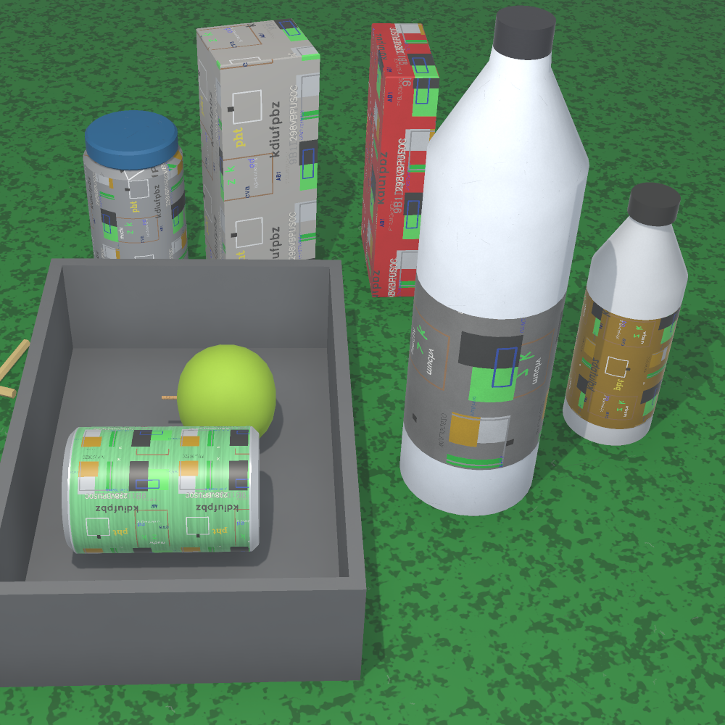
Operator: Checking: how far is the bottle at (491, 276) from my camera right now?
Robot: In camera coordinates, the bottle at (491, 276) has a depth of 66.2 centimeters.
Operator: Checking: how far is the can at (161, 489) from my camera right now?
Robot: In camera coordinates, the can at (161, 489) has a depth of 69.0 centimeters.
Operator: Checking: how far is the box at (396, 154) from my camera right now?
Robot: In camera coordinates, the box at (396, 154) has a depth of 87.8 centimeters.
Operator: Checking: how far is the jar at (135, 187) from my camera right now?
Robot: In camera coordinates, the jar at (135, 187) has a depth of 86.6 centimeters.
